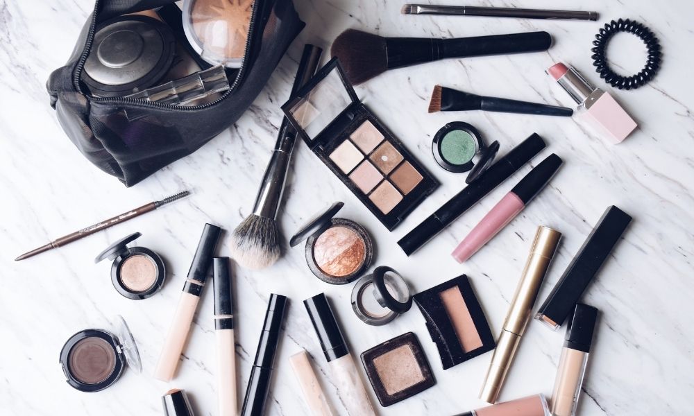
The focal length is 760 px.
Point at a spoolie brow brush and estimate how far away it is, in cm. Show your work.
Location: (103, 225)
Opposite edges: (14, 260), (189, 192)
Size in pixels = √((189 − 14)² + (260 − 192)²) = 188 px
Actual size ≈ 14.2 cm
Depth = focal length × actual size ÷ size in pixels = 760 × 14.2 ÷ 188 = 57.4 cm
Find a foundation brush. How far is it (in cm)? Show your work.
Location: (271, 190)
Opposite edges: (248, 267), (312, 46)
Size in pixels = √((312 − 248)² + (267 − 46)²) = 230 px
Actual size ≈ 17.1 cm
Depth = focal length × actual size ÷ size in pixels = 760 × 17.1 ÷ 230 = 56.5 cm
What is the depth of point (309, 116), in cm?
56.0
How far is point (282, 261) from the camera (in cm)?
57.9
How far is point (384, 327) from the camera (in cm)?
57.4
